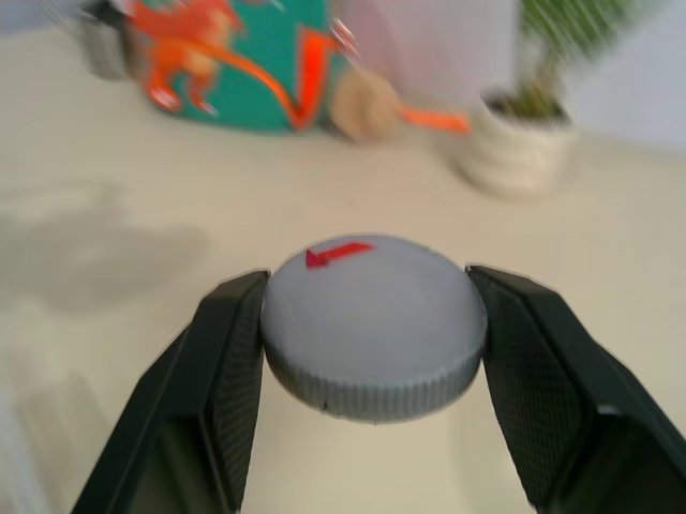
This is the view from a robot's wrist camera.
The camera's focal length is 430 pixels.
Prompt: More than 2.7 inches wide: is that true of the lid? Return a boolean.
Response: false

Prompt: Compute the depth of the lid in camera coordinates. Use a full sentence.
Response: From where the picture was taken, the lid is about 3.3 inches away.

